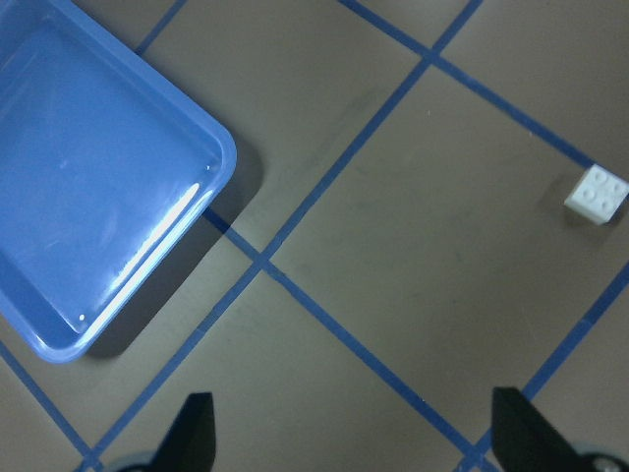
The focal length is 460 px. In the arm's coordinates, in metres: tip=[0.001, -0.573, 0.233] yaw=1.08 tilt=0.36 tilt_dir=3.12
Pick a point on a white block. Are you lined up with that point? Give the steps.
White block: pixel (600, 192)
Where the gripper would land: (379, 359)
Offset right in the image ~ 0.176 m
Offset up in the image ~ 0.125 m
Image right, in the arm's axes = (cos(yaw), sin(yaw)) = (cos(1.08), sin(1.08)) = (0.471, 0.882)
Image up, in the arm's axes = (-sin(yaw), cos(yaw)) = (-0.882, 0.471)
Move = offset right * image right + offset up * image up = 0.176 * (0.471, 0.882) + 0.125 * (-0.882, 0.471) = (-0.027, 0.214) m
Goal = tip + move = (0.001, -0.573) + (-0.027, 0.214) = (-0.026, -0.359) m
Length of the move = sqrt((-0.027)**2 + 0.214**2) = 0.216 m
Lined up (within 0.02 m)? 0.216 >= 0.02, so no
